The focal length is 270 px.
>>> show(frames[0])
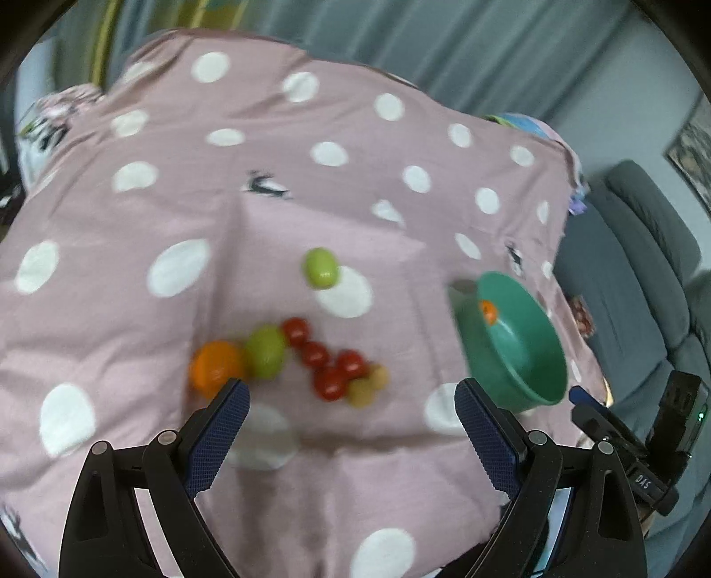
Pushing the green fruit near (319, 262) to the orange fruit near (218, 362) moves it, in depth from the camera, closer
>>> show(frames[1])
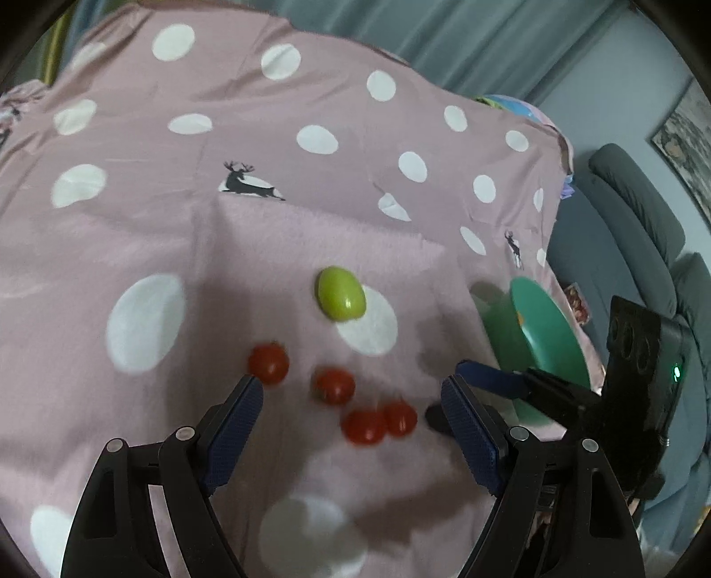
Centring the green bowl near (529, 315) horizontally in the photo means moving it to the left.
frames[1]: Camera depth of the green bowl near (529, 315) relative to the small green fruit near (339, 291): farther.
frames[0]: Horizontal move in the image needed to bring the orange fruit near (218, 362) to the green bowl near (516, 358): right.
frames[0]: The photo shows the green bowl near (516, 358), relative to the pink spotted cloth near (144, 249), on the right.
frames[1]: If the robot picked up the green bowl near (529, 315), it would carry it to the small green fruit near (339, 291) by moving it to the left in the frame.
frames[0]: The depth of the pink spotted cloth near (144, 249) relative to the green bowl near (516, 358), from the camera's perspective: closer.
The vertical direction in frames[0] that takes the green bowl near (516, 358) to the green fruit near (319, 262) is up.
